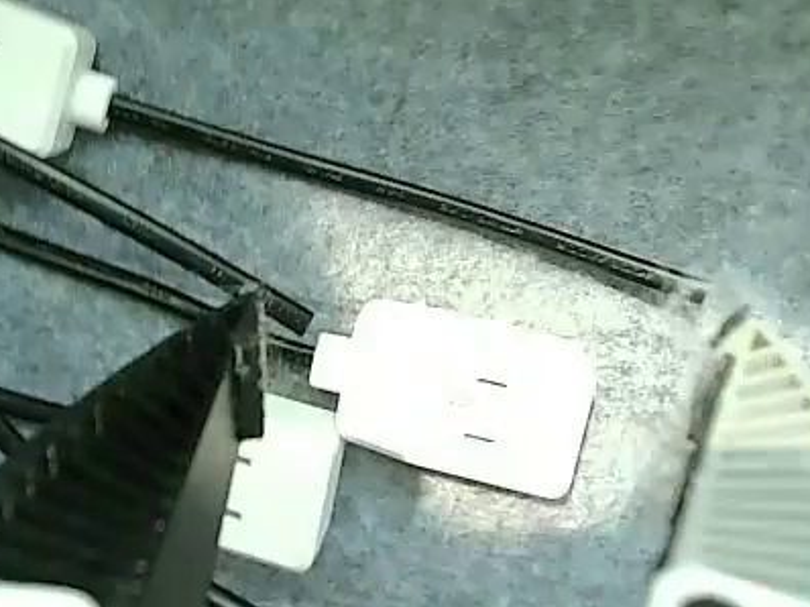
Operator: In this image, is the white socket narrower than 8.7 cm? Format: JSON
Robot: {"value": true}
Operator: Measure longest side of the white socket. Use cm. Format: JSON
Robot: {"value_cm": 6.2}
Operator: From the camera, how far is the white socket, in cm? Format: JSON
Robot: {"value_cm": 19.8}
